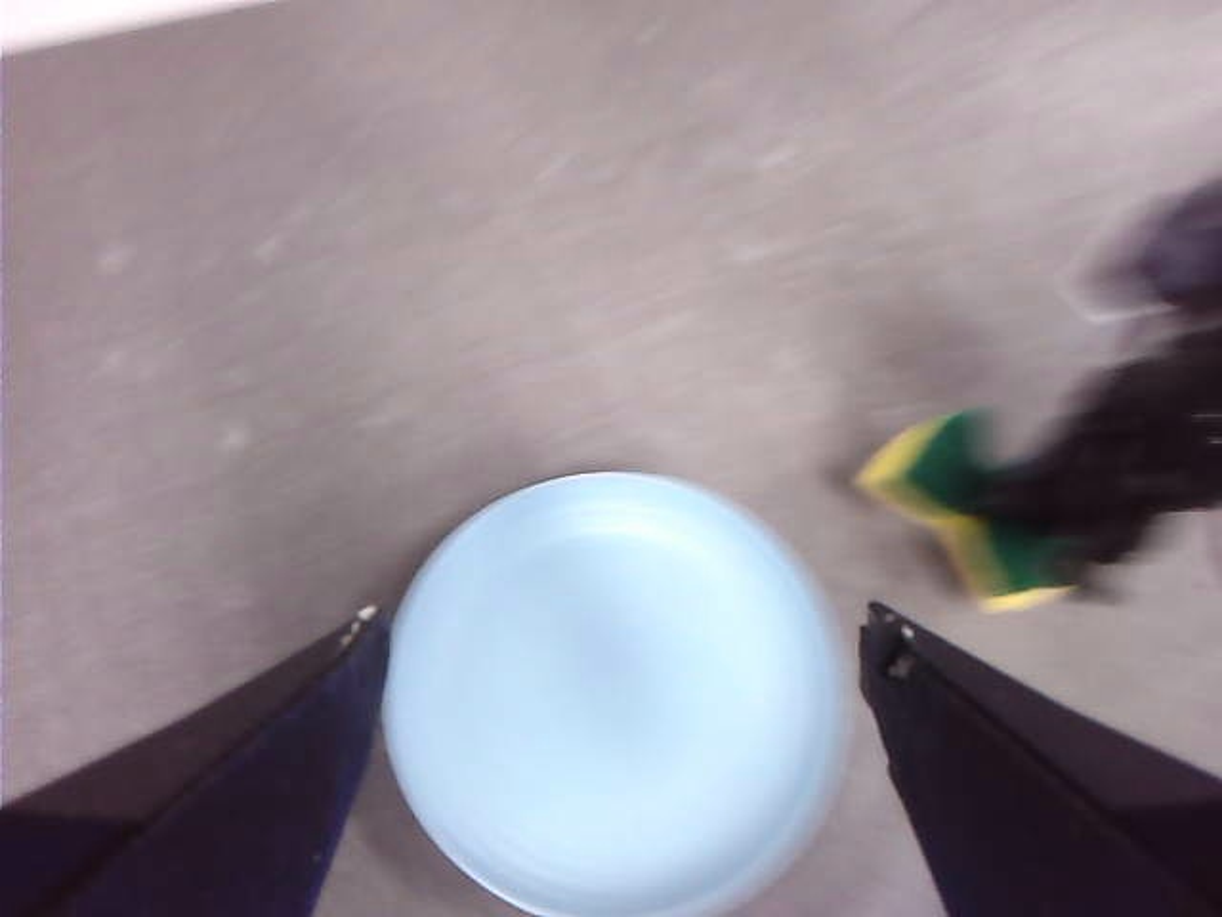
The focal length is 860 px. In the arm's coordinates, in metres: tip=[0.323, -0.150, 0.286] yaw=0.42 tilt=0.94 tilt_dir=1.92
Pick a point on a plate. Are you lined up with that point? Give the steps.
Plate: at (613, 707)
Going straight down, the gripper lands at: (567, 902)
Gap right in the image ~ 0.018 m
Gap up in the image ~ 0.080 m
Image right, in the arm's axes = (cos(yaw), sin(yaw)) = (cos(0.42), sin(0.42)) = (0.913, 0.408)
Image up, in the arm's axes = (-sin(yaw), cos(yaw)) = (-0.408, 0.913)
Move = gap right * image right + gap up * image up = 0.018 * (0.913, 0.408) + 0.080 * (-0.408, 0.913) = (-0.016, 0.080) m
New position = tip + move = (0.323, -0.150) + (-0.016, 0.080) = (0.307, -0.070) m
Length of the move = sqrt((-0.016)**2 + 0.080**2) = 0.082 m
Lined up (within 0.02 m)? 0.082 >= 0.02, so no
